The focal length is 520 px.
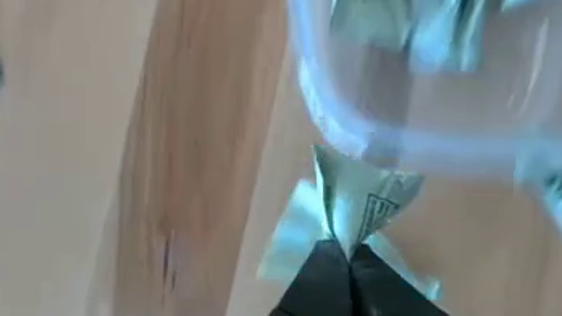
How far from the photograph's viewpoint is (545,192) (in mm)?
171

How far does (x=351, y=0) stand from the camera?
0.171 meters

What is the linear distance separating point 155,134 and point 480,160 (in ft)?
0.354

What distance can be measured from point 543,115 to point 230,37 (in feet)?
0.356

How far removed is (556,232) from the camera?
172mm

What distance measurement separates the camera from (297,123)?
173mm

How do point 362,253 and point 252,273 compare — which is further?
point 252,273

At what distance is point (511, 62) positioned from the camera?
0.175m

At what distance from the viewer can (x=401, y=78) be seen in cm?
17.4

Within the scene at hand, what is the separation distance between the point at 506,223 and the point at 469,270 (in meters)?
0.020

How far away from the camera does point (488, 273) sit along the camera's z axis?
0.171 m

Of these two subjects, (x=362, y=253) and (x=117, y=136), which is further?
(x=117, y=136)

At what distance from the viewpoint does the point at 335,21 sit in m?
0.174

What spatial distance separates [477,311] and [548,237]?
0.115 feet

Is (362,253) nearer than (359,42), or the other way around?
(362,253)

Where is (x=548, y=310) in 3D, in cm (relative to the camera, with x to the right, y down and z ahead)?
(9.0, 5.2, 17.1)

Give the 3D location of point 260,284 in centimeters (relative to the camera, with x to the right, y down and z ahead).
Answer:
(-0.6, 4.2, 17.0)
